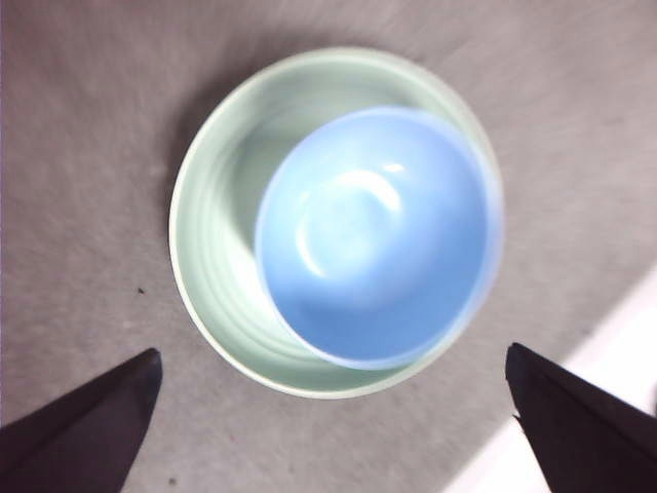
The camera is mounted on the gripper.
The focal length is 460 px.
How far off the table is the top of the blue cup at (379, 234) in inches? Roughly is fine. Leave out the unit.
2
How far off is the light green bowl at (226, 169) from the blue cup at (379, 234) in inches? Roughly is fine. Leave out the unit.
4
